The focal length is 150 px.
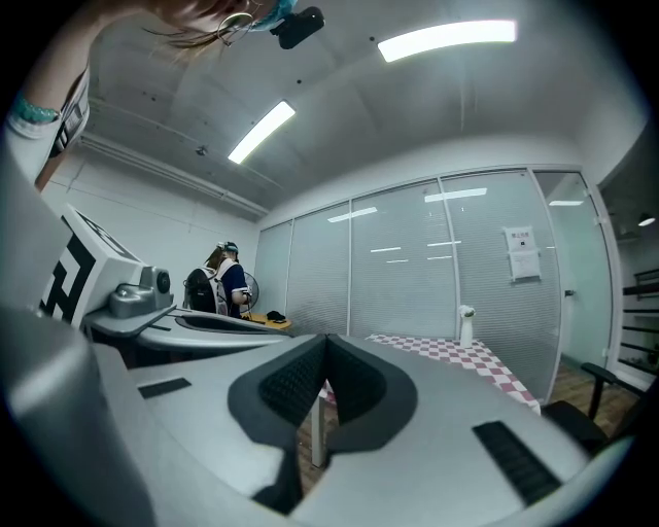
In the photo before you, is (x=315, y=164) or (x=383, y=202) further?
(x=315, y=164)

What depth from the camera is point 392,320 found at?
140.9 centimetres

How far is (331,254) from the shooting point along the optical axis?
6.479ft

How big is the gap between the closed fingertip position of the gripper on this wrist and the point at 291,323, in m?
2.275

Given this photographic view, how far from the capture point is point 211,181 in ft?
7.688

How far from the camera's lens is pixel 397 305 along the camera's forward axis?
1412 millimetres

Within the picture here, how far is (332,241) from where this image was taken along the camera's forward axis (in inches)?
79.14

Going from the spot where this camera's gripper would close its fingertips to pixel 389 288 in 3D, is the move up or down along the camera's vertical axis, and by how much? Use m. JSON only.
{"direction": "down", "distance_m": 0.236}

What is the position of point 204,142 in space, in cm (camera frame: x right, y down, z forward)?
(-216.5, -201.8, 181.8)

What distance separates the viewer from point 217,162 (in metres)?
2.298

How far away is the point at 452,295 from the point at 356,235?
3.908 feet

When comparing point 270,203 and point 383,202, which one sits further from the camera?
point 270,203

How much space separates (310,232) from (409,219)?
136.4 centimetres

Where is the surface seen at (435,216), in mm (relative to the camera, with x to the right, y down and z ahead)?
(1040, -434, 1349)

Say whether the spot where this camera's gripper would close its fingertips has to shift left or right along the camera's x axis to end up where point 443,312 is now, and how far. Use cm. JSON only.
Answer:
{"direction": "right", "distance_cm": 100.9}

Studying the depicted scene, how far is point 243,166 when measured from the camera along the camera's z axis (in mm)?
2080

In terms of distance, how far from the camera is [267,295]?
2576mm

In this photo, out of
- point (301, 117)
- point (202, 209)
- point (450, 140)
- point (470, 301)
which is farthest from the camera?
point (202, 209)

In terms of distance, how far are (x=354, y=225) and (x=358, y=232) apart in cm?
10.5

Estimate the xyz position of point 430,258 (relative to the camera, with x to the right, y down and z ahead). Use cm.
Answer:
(94.7, -1.2, 131.9)

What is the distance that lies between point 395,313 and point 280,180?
10.851 ft

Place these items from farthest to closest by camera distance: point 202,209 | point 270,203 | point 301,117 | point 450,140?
1. point 270,203
2. point 202,209
3. point 301,117
4. point 450,140

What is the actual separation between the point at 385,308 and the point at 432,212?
3.562ft

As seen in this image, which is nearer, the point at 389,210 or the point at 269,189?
the point at 389,210

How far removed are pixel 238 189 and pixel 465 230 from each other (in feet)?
12.355

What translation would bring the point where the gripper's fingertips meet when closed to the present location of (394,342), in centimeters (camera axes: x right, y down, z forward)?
(54.6, 64.0, 105.5)

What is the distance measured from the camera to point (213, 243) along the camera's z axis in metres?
2.423
